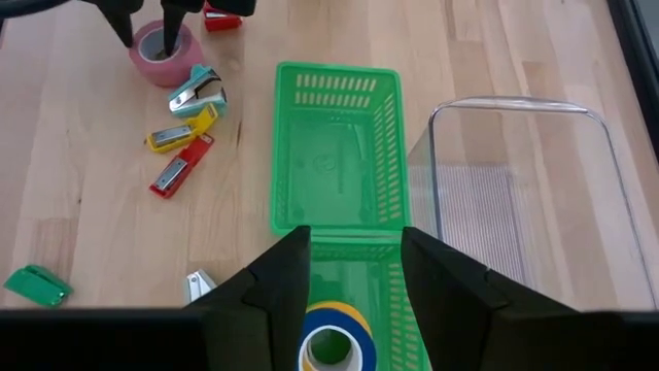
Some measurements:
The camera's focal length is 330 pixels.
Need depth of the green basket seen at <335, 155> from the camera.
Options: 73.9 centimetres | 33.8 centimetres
33.8 centimetres
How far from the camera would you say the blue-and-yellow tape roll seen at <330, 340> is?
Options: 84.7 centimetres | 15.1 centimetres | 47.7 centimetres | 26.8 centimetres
26.8 centimetres
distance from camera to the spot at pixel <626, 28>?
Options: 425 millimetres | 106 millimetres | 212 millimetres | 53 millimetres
425 millimetres
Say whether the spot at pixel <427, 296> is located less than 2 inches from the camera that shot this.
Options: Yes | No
No
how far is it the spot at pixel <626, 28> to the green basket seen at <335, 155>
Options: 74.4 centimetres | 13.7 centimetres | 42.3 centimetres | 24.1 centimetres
42.3 centimetres
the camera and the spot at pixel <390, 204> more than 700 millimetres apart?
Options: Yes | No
No
